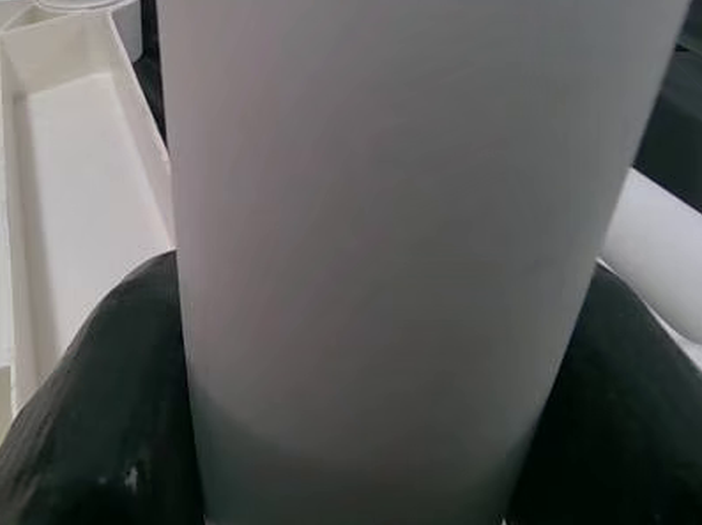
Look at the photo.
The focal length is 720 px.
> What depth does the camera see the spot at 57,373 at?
6.3 centimetres
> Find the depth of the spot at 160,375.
6.2 centimetres
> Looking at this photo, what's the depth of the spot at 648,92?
5.3 centimetres
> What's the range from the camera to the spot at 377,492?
6.2 centimetres
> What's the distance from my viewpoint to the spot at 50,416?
5.9 centimetres
